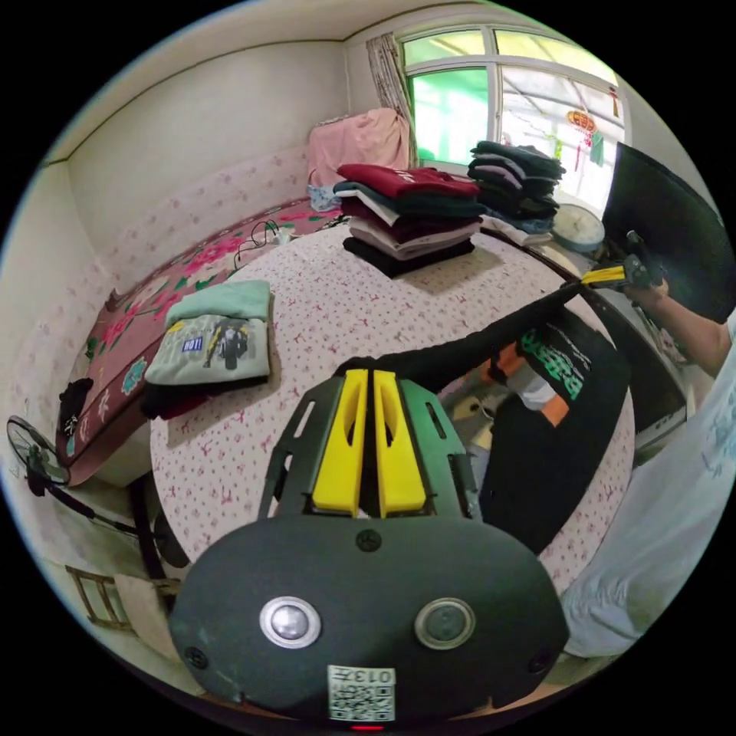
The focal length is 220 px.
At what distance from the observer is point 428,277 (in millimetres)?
700

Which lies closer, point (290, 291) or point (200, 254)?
point (290, 291)

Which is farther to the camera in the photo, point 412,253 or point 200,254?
point 200,254

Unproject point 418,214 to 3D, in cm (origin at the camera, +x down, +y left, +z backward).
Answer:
(-47.6, -14.0, -53.4)

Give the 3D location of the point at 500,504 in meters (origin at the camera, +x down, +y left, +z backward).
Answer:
(0.215, -0.211, -0.279)

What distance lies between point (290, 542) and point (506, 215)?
134.9 centimetres

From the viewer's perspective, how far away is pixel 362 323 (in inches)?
23.20

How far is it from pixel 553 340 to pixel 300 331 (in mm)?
743

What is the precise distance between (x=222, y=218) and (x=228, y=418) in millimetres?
3127

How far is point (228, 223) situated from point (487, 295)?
324.0 cm

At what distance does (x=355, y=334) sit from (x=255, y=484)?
430mm

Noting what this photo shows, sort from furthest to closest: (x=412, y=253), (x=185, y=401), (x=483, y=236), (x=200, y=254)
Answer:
(x=200, y=254), (x=483, y=236), (x=412, y=253), (x=185, y=401)

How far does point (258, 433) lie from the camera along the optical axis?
0.427m

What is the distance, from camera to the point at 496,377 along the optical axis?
45.3 cm

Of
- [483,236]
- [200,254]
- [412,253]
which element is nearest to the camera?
[412,253]

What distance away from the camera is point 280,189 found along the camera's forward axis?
2.152 meters

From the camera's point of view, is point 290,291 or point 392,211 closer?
point 392,211

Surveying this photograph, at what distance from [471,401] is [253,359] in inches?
19.33

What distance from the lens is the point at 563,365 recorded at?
1.473 ft

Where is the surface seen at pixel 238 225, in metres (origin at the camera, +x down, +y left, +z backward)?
(-1.838, 1.672, -1.997)

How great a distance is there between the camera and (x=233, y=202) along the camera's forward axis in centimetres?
194.8

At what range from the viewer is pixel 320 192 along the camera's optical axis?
1.820 m

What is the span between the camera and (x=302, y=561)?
0.137ft
